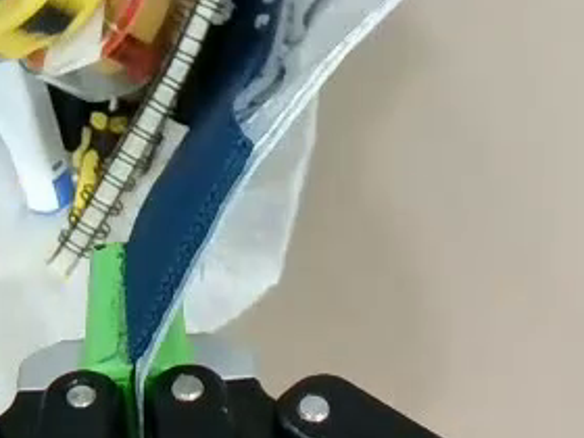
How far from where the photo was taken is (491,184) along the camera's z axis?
1.189 ft

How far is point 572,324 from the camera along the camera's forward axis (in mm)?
376

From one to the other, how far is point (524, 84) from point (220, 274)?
0.175 metres

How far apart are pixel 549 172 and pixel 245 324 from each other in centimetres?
16.9

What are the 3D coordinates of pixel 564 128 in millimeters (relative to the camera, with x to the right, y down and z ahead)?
(135, -41, 355)

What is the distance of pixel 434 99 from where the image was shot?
35.5cm

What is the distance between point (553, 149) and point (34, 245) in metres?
0.259

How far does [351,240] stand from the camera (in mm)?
370

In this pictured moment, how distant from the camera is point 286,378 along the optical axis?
0.386 metres

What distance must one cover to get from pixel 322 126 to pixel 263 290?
86mm

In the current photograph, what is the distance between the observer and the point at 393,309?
37.7 centimetres

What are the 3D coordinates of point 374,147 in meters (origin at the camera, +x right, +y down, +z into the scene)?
(0.040, -0.034, 0.360)

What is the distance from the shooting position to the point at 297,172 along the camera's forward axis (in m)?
0.363

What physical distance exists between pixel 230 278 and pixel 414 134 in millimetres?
114

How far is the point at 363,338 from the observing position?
0.380 meters

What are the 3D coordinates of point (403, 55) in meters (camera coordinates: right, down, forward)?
(0.054, -0.076, 0.351)

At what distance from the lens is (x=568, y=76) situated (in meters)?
0.350
